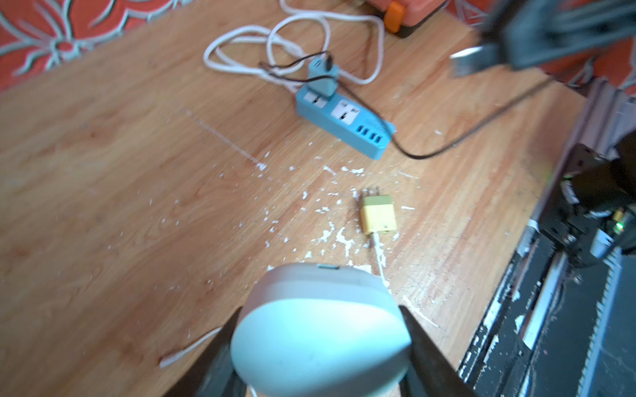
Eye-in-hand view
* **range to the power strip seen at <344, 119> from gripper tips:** 288 millimetres.
